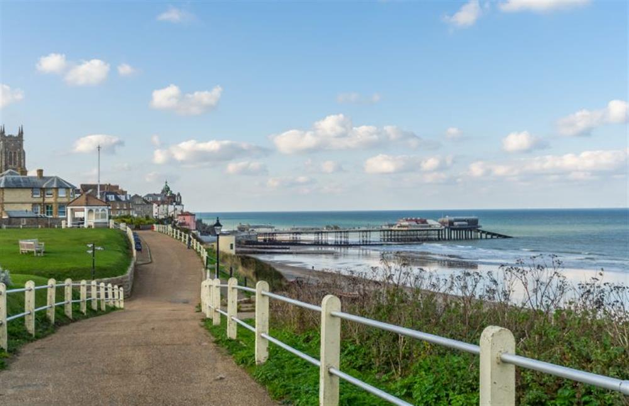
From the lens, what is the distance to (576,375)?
3.08 meters

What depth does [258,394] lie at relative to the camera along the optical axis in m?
6.95

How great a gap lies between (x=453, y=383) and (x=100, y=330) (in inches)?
346

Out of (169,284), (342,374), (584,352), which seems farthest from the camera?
(169,284)

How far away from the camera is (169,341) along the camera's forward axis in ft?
35.7

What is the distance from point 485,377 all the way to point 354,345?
5319 millimetres

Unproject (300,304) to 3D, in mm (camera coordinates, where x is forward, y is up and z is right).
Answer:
(6582, -1048, -146)

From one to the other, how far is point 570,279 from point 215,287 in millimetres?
28431

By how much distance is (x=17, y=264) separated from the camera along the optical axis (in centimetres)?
2838

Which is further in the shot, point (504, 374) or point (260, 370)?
point (260, 370)

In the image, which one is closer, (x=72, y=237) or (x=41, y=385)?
(x=41, y=385)

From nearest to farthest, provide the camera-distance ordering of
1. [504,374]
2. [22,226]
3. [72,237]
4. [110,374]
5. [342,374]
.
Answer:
[504,374] < [342,374] < [110,374] < [72,237] < [22,226]

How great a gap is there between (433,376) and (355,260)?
62252mm

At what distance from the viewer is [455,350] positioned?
8.05 meters

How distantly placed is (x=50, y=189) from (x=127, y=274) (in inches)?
2083

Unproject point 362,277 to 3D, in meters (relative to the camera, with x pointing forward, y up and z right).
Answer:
(12.79, -1.49, 0.97)

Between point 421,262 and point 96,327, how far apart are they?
162 ft

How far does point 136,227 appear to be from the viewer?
72938 millimetres

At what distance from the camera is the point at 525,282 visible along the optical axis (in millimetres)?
9641

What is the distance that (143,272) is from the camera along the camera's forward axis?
35.5 meters

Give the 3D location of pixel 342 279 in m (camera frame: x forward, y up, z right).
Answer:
(14.47, -1.74, 0.64)

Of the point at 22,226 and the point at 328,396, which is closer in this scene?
the point at 328,396

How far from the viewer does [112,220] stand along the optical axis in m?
71.1
